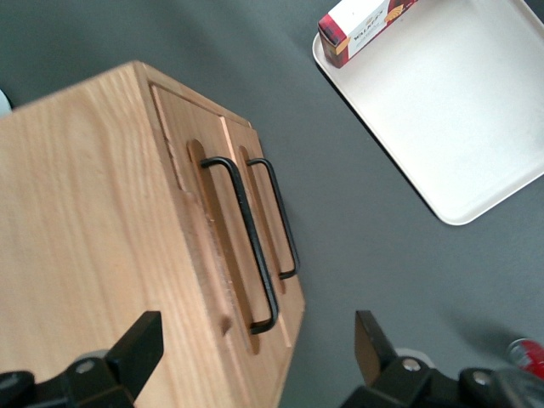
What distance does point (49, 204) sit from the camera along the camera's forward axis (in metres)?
0.267

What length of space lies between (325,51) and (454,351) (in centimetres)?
52.9

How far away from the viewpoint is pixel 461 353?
537 millimetres

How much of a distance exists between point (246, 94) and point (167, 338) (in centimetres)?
42.4

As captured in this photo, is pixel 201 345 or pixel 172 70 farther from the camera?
pixel 172 70

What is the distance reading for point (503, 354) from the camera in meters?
0.524

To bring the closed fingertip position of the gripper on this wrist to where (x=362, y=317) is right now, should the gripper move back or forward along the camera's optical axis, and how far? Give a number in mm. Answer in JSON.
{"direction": "back", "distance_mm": 26}

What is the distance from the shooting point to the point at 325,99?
535 millimetres

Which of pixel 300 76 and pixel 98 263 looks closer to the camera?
pixel 98 263

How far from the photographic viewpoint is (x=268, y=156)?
56.5 centimetres

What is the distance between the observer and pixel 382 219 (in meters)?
0.539

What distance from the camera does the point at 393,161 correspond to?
1.724 ft

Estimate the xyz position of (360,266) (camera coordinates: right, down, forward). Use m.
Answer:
(0.144, 0.105, 0.555)

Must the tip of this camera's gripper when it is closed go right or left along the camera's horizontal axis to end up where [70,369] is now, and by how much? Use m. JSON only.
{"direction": "left", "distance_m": 0.051}

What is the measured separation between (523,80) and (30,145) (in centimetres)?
61.3

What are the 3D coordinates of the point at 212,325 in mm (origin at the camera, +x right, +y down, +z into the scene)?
(-49, 94, 251)

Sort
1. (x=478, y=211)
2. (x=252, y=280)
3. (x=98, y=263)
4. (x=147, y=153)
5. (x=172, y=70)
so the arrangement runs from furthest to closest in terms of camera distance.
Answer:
1. (x=172, y=70)
2. (x=478, y=211)
3. (x=252, y=280)
4. (x=98, y=263)
5. (x=147, y=153)

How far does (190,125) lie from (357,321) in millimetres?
240

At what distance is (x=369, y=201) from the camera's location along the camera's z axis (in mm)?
540

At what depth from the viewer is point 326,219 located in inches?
21.96

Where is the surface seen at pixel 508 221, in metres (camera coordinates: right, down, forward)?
(0.358, 0.026, 0.500)

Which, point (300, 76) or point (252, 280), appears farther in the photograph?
point (300, 76)

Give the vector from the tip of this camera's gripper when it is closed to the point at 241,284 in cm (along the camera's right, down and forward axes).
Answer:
(-2.3, 2.4, 16.1)

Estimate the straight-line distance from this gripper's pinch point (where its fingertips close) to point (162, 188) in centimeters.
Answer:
13.3

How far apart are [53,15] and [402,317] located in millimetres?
842

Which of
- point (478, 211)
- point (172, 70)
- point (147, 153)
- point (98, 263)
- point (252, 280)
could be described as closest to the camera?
point (147, 153)

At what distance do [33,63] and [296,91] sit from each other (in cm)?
52.5
